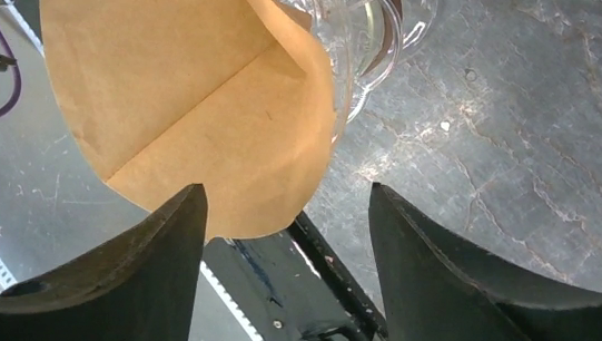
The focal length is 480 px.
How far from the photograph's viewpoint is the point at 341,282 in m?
0.46

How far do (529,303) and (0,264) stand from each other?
2.637 feet

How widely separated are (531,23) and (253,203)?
0.24 metres

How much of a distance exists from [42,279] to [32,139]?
1.827 ft

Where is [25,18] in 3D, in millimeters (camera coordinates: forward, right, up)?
(488, -291, 160)

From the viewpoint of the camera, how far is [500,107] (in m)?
0.33

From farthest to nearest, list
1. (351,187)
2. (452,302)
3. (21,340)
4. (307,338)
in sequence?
(307,338), (351,187), (452,302), (21,340)

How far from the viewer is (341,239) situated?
1.412 ft

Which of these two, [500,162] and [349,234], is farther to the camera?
[349,234]

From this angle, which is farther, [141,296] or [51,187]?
[51,187]

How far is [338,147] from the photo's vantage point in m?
0.40

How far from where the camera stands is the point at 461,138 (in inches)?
13.81

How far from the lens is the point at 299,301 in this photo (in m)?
0.48

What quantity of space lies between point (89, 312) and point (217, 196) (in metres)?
0.10

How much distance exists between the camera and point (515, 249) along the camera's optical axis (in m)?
0.37

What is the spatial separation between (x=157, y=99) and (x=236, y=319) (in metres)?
0.39

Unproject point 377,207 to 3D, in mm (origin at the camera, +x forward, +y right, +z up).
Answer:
(139, 22, -10)

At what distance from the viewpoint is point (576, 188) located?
331mm

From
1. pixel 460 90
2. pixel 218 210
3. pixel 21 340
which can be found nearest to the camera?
pixel 21 340

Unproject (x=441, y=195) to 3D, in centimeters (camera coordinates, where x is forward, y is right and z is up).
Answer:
(37.5, 10.8, -1.9)

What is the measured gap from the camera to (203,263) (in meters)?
0.52

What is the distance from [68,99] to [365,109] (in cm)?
24.5

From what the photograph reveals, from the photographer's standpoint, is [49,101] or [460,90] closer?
[460,90]
